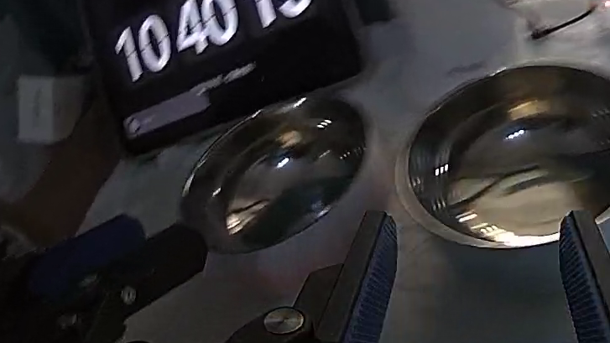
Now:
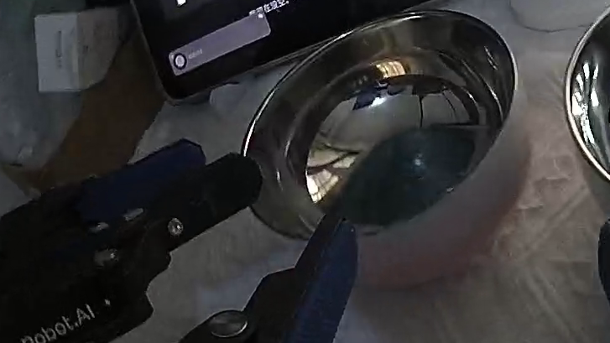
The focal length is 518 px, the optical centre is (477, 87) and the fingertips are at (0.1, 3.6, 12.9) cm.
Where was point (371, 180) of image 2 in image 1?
[278, 218]
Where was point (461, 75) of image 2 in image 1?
[344, 144]
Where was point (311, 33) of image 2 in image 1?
[240, 108]
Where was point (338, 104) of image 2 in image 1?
[252, 164]
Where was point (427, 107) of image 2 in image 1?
[320, 165]
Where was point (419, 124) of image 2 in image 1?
[314, 177]
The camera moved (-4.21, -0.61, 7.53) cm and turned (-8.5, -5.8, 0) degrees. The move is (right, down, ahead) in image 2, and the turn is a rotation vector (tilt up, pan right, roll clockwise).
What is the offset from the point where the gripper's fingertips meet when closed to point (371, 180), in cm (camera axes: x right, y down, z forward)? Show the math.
In image 1: (278, 218)
Lens distortion: too large to triangulate
Estimated depth ≈ 21.0 cm
Right of the camera ≈ -4.4 cm
Down from the camera ≈ 3.9 cm
Offset = (right, down, depth) − fingertips = (-4.4, 3.9, 21.0) − (0.1, 3.6, 12.9) = (-4.5, 0.3, 8.1) cm
Between the fingers? no
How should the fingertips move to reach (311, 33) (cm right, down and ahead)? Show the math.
In image 1: (240, 108)
Lens distortion: too large to triangulate
Estimated depth ≈ 33.8 cm
Right of the camera ≈ -11.2 cm
Down from the camera ≈ -3.7 cm
Offset = (right, down, depth) − fingertips = (-11.2, -3.7, 33.8) − (0.1, 3.6, 12.9) = (-11.3, -7.3, 20.9) cm
Between the fingers? no
